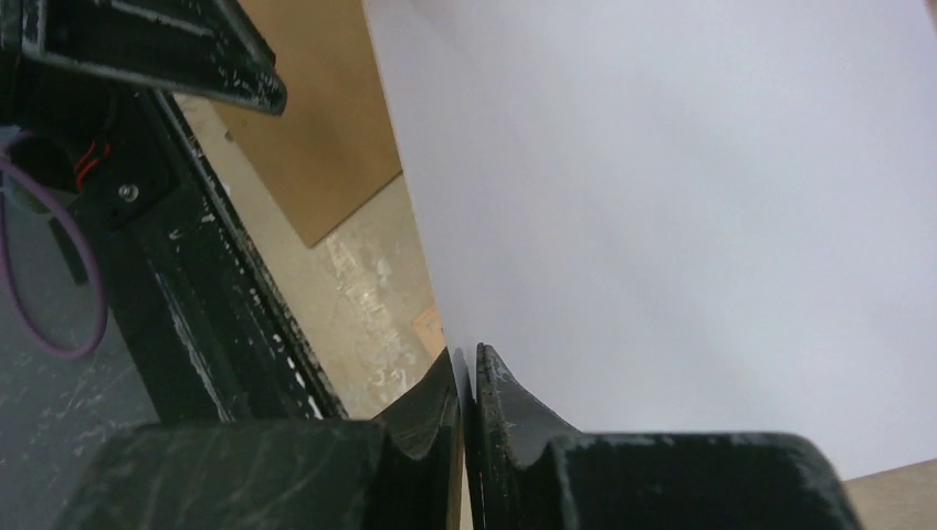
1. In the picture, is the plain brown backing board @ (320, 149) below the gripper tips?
no
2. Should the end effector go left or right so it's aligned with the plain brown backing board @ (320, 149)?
left
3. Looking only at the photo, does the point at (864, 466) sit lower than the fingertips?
yes
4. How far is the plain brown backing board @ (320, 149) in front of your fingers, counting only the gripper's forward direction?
~21.5 cm
